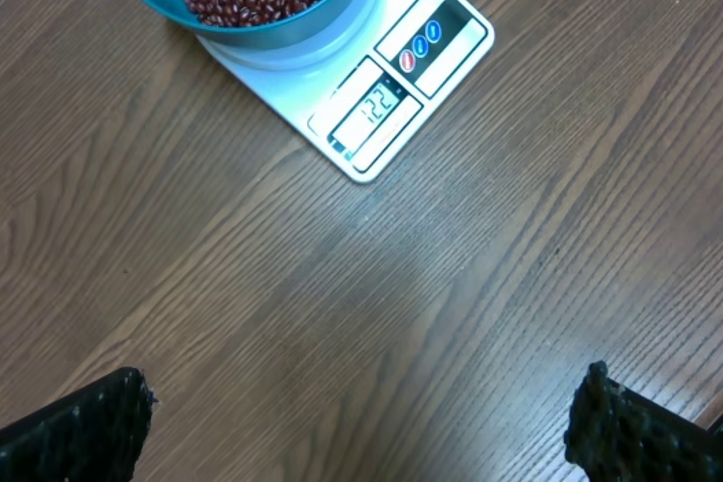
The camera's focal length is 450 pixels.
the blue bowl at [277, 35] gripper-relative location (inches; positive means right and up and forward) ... [-2.1, 2.5, 8.6]
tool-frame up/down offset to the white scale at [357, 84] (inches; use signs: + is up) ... 1.1
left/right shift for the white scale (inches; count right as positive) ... -0.3
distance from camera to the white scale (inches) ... 12.6
